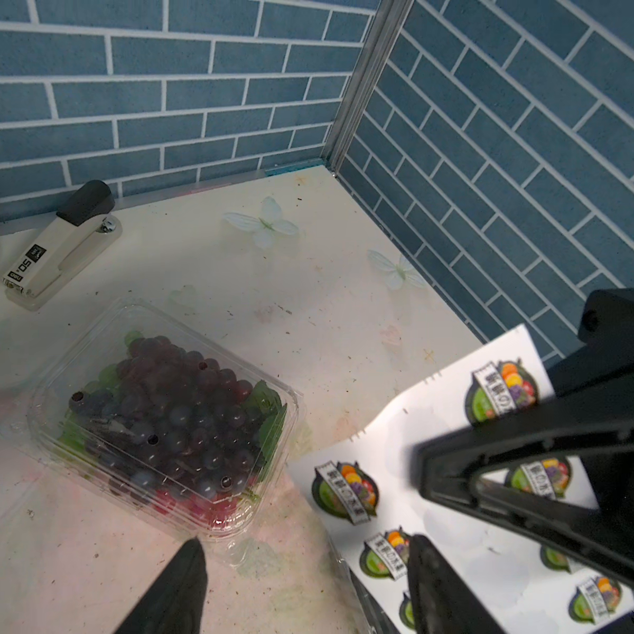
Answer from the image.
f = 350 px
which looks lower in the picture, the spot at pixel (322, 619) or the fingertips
The spot at pixel (322, 619) is lower in the picture.
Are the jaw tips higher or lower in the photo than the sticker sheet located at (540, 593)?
The jaw tips are higher in the photo.
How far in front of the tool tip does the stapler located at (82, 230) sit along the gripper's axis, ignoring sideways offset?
332 millimetres or so.
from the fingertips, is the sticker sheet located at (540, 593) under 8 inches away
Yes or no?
Yes
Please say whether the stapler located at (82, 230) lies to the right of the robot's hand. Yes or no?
No
